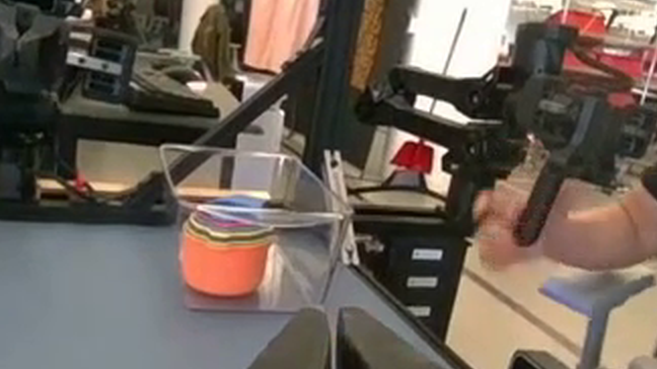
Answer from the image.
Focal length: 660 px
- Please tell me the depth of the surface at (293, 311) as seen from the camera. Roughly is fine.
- 23 inches, roughly.
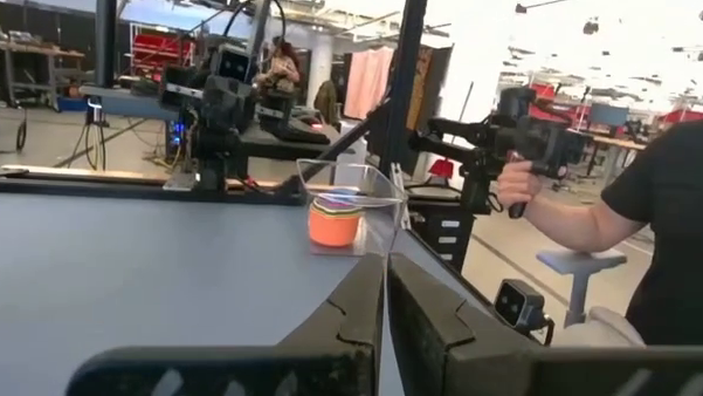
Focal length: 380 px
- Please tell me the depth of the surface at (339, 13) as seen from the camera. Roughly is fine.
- 170 inches, roughly.
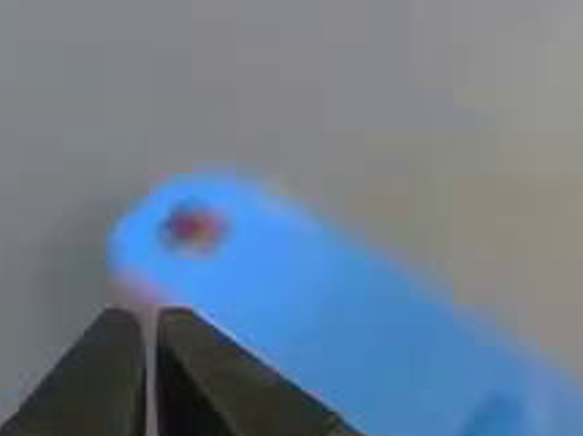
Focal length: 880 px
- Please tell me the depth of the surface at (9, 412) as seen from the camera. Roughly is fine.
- 6 inches, roughly.
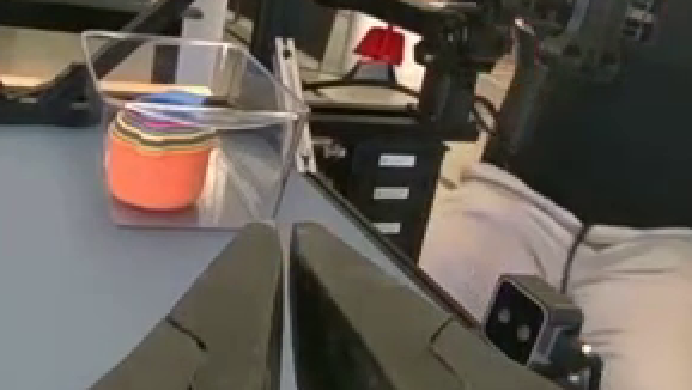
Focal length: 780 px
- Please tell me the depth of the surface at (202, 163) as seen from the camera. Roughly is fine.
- 22 inches, roughly.
